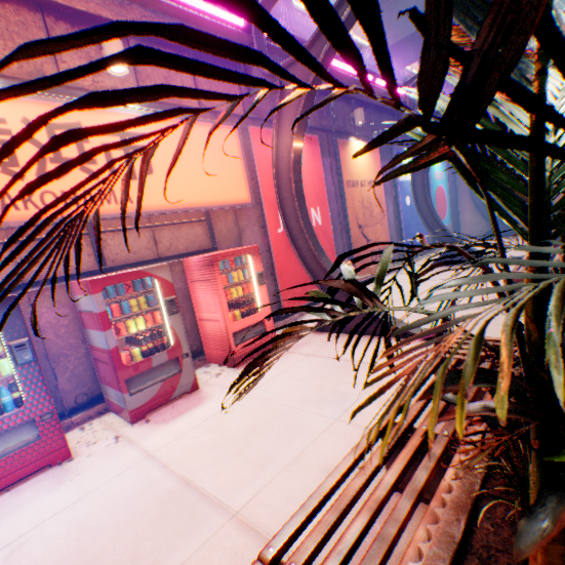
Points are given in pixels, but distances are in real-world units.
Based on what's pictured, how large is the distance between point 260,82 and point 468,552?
5.72 feet

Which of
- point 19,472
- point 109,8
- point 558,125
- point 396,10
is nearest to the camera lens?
point 558,125

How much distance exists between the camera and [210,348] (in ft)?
20.2

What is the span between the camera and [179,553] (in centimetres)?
231

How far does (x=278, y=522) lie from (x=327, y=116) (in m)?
10.1

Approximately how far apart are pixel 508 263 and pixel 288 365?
4854mm

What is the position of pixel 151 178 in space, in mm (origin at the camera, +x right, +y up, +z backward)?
(-2204, 1719, -5578)

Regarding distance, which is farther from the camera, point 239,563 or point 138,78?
point 138,78

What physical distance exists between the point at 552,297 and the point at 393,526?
1554 millimetres

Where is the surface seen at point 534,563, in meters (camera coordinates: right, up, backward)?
(0.82, -0.91, -1.03)

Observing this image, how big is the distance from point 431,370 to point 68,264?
3108mm

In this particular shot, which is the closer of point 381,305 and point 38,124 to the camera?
point 38,124

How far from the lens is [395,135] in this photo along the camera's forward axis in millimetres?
1113

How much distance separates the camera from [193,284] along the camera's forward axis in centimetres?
603

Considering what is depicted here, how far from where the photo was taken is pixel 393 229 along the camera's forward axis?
1291 centimetres

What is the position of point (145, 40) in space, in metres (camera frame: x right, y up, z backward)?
(-2.38, 4.17, -5.90)

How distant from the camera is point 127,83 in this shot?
5.63 m

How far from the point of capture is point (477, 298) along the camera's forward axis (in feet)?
23.7

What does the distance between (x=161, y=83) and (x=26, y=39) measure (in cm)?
197

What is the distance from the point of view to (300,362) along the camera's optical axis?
216 inches

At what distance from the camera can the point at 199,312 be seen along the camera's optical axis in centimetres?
611

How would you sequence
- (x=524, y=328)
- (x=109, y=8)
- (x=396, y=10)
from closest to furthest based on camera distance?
(x=524, y=328), (x=109, y=8), (x=396, y=10)

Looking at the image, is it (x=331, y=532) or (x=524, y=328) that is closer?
(x=524, y=328)
